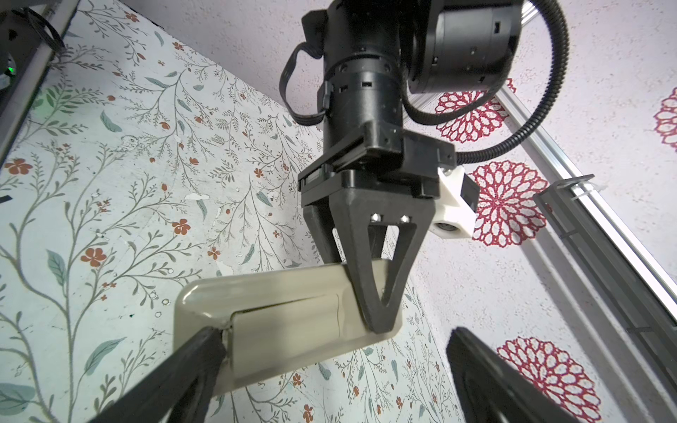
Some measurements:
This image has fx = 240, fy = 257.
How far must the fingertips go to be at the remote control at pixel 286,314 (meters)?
0.027 meters
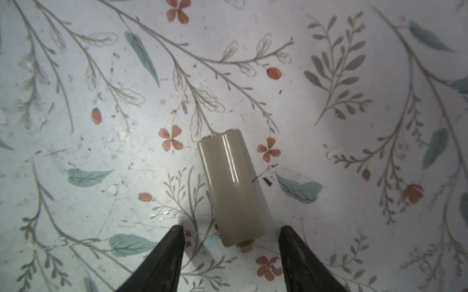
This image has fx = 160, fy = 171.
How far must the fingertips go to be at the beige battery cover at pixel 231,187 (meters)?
0.029 meters
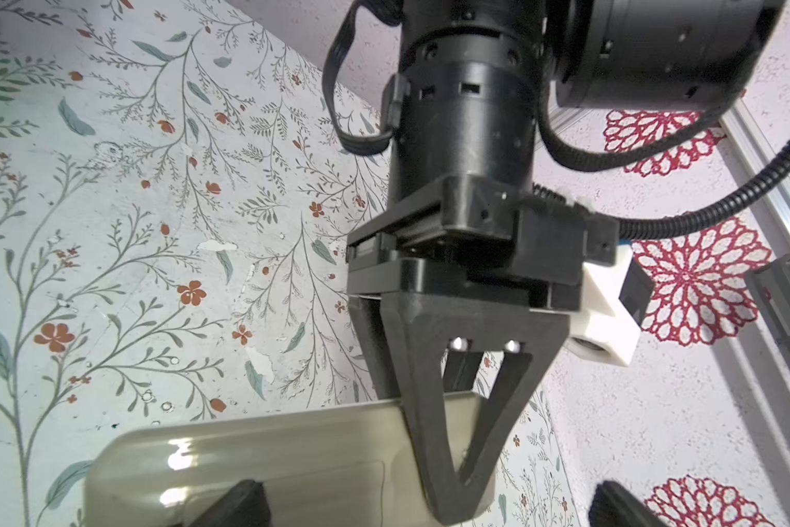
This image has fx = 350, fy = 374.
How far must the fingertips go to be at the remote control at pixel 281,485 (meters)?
0.043 meters
